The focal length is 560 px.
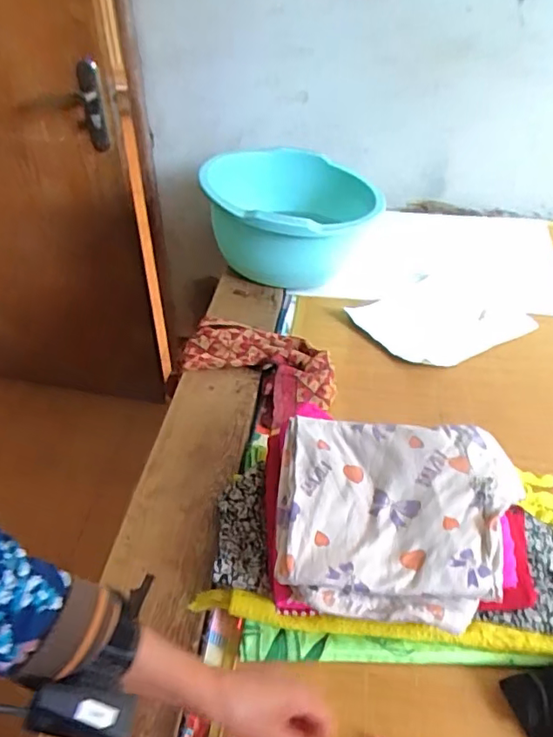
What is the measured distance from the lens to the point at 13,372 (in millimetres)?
1953

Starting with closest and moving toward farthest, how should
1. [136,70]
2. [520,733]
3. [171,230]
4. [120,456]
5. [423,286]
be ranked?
[520,733], [423,286], [136,70], [171,230], [120,456]

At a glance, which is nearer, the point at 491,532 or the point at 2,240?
the point at 491,532

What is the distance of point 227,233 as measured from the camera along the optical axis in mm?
1090

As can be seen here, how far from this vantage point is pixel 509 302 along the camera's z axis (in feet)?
3.694

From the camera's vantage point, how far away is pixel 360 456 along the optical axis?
0.663m

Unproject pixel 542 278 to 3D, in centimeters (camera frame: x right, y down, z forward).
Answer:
(54.1, -18.0, 117.1)

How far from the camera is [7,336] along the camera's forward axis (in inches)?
72.83

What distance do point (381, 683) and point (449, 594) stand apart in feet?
0.424

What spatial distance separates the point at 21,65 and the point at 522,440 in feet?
4.301

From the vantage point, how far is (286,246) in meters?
1.053

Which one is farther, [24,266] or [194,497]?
[24,266]

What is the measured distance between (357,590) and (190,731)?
0.215m

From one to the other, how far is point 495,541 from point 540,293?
0.718m

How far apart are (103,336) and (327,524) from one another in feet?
4.460

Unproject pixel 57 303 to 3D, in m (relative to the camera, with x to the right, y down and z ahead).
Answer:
(-0.667, -0.192, 1.732)

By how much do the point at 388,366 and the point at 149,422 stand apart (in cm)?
111.1

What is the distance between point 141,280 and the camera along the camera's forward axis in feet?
5.489

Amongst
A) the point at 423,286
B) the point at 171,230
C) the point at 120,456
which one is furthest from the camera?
the point at 120,456

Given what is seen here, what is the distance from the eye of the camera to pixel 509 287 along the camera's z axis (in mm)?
1156

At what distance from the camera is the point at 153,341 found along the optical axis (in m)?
1.801

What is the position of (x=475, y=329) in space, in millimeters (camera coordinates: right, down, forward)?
(390, -73, 1118)

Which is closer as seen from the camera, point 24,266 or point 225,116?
point 225,116
